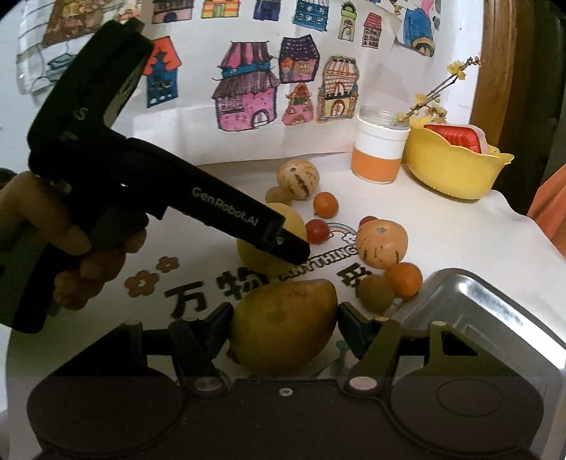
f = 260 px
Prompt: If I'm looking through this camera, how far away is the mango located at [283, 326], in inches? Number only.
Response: 4.5

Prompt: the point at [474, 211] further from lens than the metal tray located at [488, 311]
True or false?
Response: True

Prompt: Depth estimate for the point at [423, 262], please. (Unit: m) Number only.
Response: 0.244

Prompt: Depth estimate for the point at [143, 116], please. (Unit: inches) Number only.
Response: 9.2

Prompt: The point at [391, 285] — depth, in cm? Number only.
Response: 19.2

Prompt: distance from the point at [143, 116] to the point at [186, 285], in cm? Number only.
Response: 19.0

